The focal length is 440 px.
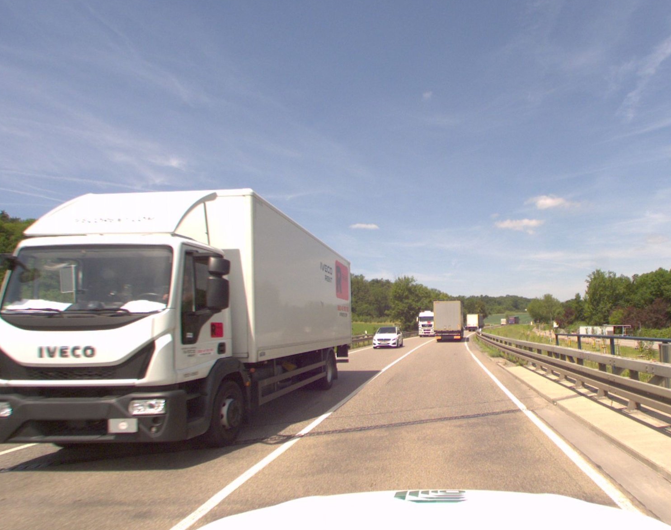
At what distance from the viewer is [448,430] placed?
20.1 ft

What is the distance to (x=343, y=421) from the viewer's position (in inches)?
282

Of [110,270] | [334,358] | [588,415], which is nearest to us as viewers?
[588,415]

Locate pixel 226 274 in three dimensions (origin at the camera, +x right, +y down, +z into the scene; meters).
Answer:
(-1.54, 0.18, 6.88)

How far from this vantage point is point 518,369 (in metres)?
13.1

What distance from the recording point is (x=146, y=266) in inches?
275

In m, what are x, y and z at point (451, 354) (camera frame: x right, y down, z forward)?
(6.38, 4.85, 23.29)

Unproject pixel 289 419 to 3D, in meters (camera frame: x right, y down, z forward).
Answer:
(-0.78, 2.64, 7.58)

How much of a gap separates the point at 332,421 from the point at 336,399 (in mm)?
2291

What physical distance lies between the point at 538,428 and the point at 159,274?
6.43 metres

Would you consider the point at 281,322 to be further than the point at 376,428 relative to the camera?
Yes

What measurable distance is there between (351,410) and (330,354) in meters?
3.19

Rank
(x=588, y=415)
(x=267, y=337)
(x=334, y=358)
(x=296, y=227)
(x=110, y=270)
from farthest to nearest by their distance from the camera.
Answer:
(x=334, y=358), (x=296, y=227), (x=267, y=337), (x=110, y=270), (x=588, y=415)

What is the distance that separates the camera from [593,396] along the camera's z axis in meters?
7.24

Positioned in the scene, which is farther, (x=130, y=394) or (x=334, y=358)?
(x=334, y=358)

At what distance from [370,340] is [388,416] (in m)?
31.5

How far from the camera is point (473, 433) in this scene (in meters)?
5.76

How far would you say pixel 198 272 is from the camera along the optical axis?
7.67 meters

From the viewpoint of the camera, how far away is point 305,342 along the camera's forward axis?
358 inches

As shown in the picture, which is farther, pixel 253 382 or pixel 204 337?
pixel 253 382

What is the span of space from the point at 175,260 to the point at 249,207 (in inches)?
79.1

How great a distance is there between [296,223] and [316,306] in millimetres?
1960

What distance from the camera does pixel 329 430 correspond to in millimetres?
6497
